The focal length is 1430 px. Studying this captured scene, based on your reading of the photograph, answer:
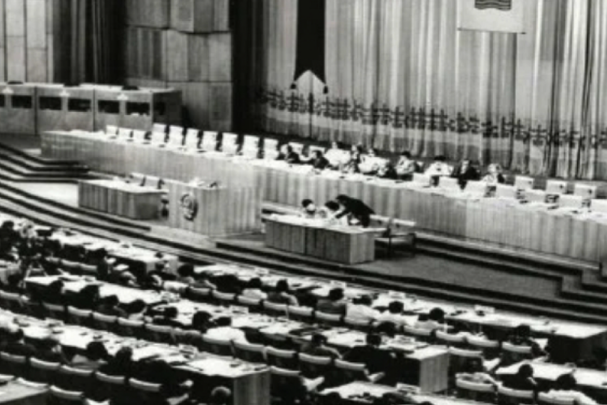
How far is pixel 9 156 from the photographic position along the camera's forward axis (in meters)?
26.3

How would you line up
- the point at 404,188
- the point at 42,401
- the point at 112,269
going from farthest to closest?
1. the point at 404,188
2. the point at 112,269
3. the point at 42,401

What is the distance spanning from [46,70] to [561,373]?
760 inches

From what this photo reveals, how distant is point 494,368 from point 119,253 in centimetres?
639

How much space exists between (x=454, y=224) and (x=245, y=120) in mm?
11655

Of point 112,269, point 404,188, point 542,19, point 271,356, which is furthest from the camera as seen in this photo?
point 542,19

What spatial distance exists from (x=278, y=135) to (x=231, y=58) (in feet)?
6.13

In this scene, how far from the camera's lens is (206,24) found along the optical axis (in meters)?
29.3

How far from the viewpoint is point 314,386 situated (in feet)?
42.3

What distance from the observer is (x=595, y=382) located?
493 inches

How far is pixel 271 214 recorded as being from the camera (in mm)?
21812

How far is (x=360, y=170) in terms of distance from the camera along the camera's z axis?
22.4m

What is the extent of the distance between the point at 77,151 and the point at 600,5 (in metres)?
9.54

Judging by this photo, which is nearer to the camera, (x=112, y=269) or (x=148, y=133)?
(x=112, y=269)

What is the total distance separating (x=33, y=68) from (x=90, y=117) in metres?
2.80

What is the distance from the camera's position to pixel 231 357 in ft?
45.7

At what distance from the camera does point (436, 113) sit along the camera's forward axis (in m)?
27.1

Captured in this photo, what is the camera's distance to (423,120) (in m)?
27.3

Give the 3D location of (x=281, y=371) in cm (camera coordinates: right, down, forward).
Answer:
(-20, 154, 1302)

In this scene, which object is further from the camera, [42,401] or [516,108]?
[516,108]

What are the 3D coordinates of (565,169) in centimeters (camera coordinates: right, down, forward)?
(452, -57, 2477)

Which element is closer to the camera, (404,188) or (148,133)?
(404,188)

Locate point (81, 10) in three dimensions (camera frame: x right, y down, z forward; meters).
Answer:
(-4.71, -4.06, 30.39)
